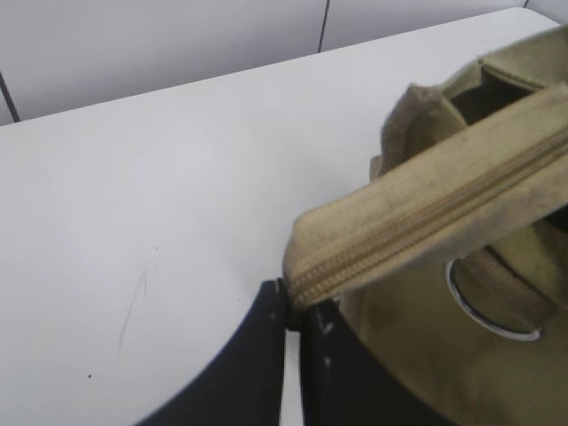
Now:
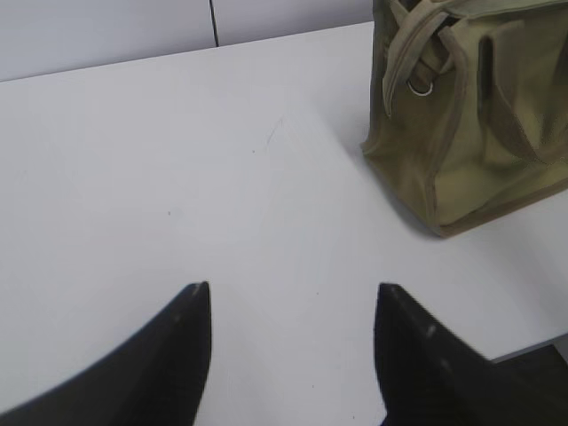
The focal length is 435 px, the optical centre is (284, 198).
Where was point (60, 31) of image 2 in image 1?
out of view
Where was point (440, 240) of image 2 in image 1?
out of view
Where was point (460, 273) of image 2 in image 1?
out of view
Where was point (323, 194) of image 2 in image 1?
out of view
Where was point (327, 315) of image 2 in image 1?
out of view
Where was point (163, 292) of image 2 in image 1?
out of view
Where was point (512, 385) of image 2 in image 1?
on the gripper
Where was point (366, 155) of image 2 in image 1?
hidden
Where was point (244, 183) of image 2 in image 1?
out of view
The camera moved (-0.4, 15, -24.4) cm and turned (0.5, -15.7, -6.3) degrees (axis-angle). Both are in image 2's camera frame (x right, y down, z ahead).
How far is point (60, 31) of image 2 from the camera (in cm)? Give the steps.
Match in image 1: out of view, so can't triangulate
Depth by eye ≈ 60.3 cm
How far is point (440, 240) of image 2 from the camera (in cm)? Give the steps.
Match in image 1: out of view, so can't triangulate
Depth by eye ≈ 42.0 cm
